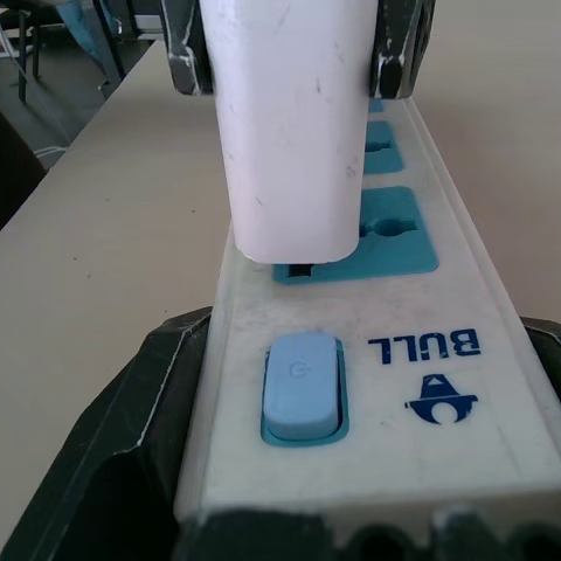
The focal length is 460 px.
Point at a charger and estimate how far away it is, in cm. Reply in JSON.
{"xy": [292, 127], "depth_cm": 6.8}
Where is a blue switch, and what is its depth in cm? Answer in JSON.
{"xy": [302, 387], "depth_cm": 6.8}
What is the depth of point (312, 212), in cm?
7.7
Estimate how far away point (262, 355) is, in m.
0.075
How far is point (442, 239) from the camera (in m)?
0.094
